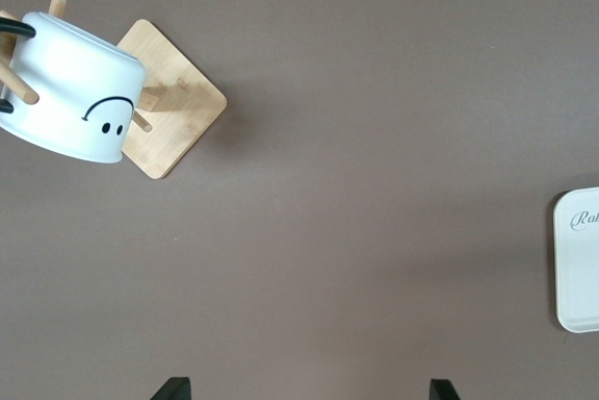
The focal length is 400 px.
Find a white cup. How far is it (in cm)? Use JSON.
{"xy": [86, 81], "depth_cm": 30.2}
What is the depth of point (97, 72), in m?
0.303
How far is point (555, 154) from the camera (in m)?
0.581
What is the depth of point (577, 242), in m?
0.599
